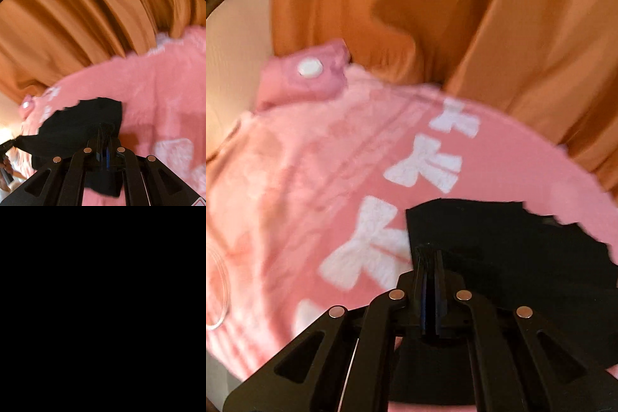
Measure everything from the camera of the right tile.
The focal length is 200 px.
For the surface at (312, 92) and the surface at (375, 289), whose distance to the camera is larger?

Probably the surface at (312, 92).

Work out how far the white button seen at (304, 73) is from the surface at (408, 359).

It's about 49.4 centimeters.

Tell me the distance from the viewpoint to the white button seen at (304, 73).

The depth is 29.2 centimeters.

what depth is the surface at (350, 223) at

It's 21.8 centimeters away.

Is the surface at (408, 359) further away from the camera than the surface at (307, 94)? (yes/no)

no

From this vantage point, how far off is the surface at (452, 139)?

Roughly 31.9 centimeters from the viewpoint.

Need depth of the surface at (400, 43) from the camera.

Approximately 27.5 centimeters.

